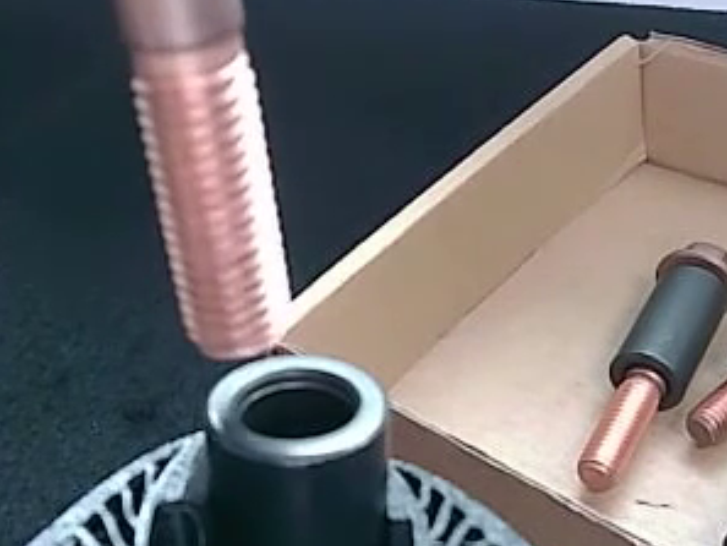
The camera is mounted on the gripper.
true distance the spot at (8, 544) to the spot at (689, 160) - 21 centimeters
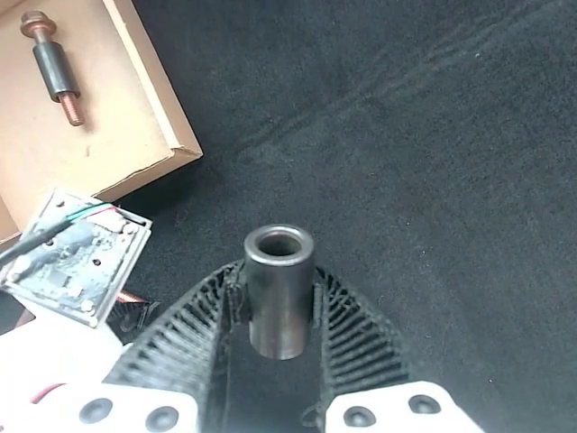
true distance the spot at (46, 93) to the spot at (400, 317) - 27 centimeters
